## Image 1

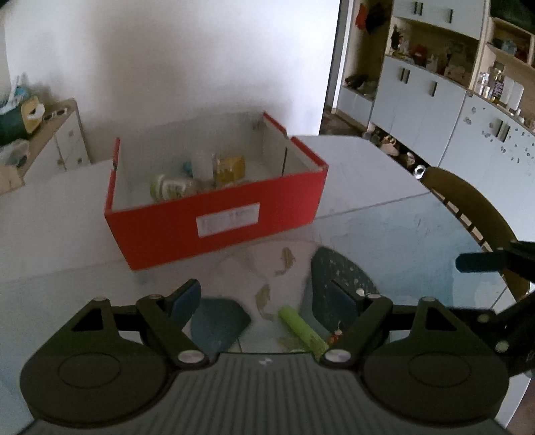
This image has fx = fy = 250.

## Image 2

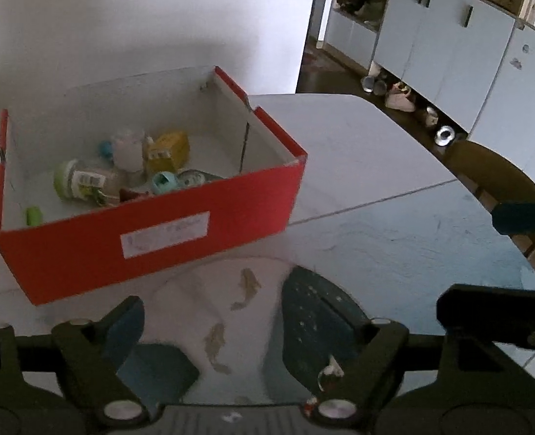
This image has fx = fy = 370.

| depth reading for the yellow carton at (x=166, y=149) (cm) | 38.5 |
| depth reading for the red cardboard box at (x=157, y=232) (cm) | 29.0 |
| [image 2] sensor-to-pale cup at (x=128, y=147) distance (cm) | 36.3 |
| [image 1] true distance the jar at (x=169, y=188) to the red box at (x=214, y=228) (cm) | 11.9 |
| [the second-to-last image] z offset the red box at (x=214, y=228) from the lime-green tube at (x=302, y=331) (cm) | 5.1 |
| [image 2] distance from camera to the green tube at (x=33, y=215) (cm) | 33.3 |
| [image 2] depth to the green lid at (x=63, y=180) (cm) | 34.5 |
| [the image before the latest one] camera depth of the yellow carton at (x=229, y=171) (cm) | 39.1 |
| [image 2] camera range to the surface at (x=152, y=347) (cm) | 28.3 |
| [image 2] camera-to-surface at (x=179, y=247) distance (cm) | 32.3 |
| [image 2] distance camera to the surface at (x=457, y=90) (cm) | 187.4 |
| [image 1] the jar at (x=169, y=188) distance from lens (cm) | 35.8 |
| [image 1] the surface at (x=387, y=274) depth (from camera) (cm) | 31.8 |
